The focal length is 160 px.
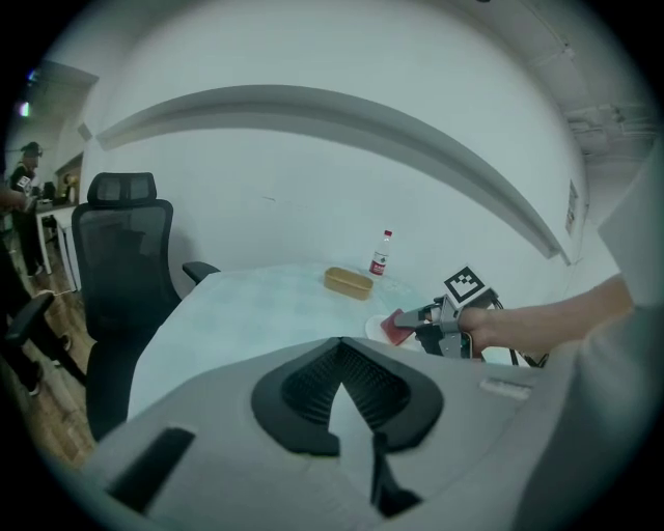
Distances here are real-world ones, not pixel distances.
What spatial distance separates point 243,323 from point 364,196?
723 mm

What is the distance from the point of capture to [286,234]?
0.777 metres

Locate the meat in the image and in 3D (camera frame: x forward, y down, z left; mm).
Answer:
[392, 330], at (318, 146, -130)

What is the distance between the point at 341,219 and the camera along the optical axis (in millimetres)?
761

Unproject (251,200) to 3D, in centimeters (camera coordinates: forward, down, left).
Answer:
(72.1, -32.8, 42.3)

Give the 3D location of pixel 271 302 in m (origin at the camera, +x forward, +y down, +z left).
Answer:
(0.368, 0.095, 0.155)

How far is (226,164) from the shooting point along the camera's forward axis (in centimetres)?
65.5

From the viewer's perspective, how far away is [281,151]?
0.655 m

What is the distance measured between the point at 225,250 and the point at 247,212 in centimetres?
26.4

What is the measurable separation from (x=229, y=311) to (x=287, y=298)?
153 millimetres

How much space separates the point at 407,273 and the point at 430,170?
58.6cm

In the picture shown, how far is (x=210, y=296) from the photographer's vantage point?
306 millimetres

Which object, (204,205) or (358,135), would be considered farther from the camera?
(204,205)

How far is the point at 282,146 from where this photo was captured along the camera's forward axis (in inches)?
25.47

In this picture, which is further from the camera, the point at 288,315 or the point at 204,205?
the point at 204,205

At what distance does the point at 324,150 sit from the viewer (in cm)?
66.2

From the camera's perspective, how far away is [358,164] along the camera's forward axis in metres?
0.684

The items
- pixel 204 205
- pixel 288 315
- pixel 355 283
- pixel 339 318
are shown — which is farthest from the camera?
pixel 204 205
